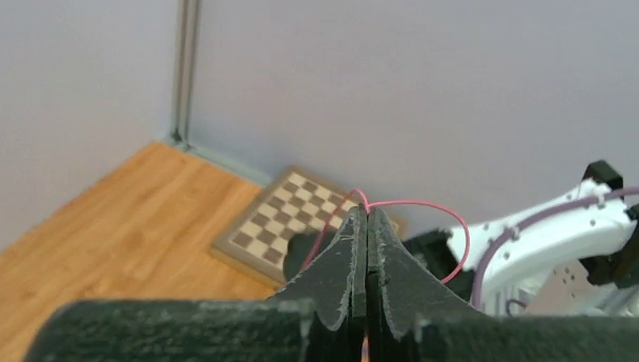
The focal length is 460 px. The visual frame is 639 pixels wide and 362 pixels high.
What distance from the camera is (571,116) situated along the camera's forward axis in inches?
29.32

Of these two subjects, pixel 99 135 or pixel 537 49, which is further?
pixel 99 135

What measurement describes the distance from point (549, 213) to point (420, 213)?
555mm

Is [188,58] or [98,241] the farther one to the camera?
[188,58]

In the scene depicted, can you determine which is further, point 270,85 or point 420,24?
point 270,85

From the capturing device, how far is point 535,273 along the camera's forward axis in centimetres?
41.1

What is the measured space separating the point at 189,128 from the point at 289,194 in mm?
305

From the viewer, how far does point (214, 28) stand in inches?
35.64

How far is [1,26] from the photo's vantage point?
1.880ft

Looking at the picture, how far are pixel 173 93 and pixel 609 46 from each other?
83.7 centimetres

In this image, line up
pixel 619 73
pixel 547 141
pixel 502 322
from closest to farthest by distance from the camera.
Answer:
pixel 502 322 < pixel 619 73 < pixel 547 141

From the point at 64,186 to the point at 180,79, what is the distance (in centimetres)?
31.0

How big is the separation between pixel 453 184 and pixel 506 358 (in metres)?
0.914

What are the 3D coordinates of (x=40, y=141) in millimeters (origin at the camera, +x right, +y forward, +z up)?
(-409, 714, 59)

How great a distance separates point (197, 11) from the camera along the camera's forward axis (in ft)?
2.918

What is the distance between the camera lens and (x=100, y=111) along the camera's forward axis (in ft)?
2.643

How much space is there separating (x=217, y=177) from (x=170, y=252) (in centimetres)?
21.3

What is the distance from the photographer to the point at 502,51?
729mm

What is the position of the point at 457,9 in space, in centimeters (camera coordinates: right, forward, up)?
(22.8, 71.9, 28.3)

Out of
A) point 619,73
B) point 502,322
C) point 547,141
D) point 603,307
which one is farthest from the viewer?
point 603,307

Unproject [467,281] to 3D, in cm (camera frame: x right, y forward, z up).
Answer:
(12.7, 38.2, -8.6)

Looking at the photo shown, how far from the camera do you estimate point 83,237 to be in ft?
2.583

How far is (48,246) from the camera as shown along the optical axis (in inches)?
29.92
